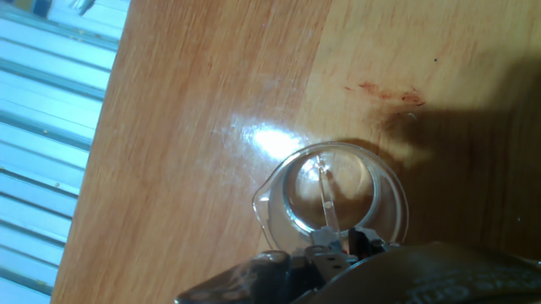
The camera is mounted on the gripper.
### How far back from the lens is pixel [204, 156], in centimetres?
32.3

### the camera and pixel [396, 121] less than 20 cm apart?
no

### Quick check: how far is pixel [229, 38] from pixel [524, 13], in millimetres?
228

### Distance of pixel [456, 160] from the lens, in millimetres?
298

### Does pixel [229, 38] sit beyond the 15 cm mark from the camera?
yes

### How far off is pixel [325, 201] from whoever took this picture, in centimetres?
31.0

